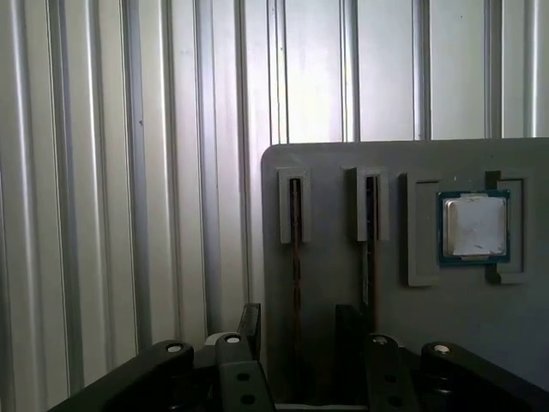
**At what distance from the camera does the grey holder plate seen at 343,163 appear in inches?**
7.0 inches.

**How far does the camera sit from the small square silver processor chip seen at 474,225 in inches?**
6.6 inches.

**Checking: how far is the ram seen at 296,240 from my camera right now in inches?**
6.8 inches.

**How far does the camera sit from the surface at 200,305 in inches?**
7.4 inches.

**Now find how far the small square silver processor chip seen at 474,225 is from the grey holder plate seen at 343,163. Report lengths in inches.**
2.8 inches.

